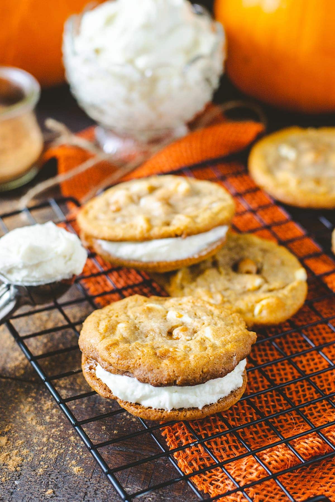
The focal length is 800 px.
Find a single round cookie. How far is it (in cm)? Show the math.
Pixel: (166, 356)
Opposite edges: (80, 347), (244, 362)
Apparent size = √((244 - 80)² + (362 - 347)²) = 165 px
Physical size ≈ 7.0 cm
Depth = focal length × physical size / apparent size = 800 × 7.0 / 165 = 33.9 cm
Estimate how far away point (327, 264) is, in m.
0.441
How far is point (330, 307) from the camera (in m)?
0.415
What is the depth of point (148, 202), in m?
0.415
